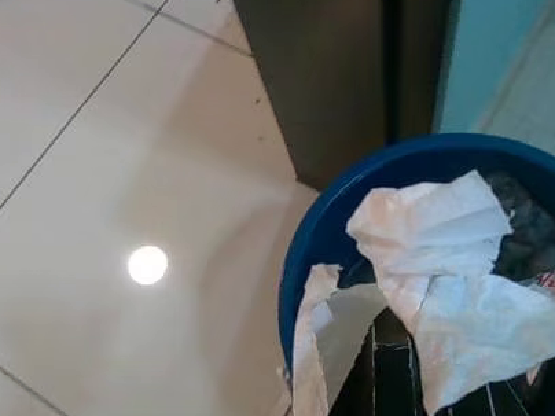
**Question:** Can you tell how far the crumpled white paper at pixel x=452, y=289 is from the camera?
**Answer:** Approximately 8.5 cm.

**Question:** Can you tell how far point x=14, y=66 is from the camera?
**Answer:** Approximately 96.1 cm.

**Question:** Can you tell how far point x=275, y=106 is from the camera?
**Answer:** Approximately 62.5 cm.

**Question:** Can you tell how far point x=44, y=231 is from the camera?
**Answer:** Approximately 85.2 cm.

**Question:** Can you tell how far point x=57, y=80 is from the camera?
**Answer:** Approximately 93.9 cm.

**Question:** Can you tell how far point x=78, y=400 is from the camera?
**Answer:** Approximately 75.1 cm.

